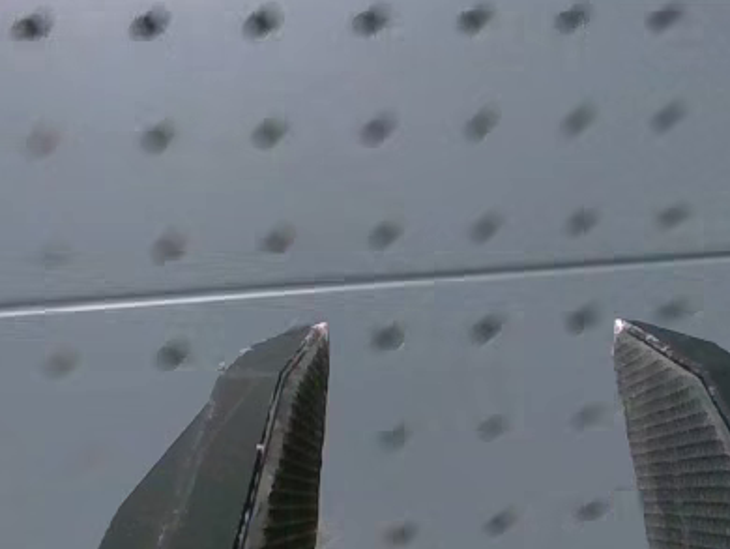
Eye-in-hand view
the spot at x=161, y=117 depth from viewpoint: 165 millimeters.
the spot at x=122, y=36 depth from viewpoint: 163 millimeters.
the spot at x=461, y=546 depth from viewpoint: 178 millimeters.
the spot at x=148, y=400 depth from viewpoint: 169 millimeters.
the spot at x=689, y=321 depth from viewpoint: 181 millimeters.
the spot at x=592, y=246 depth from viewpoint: 177 millimeters.
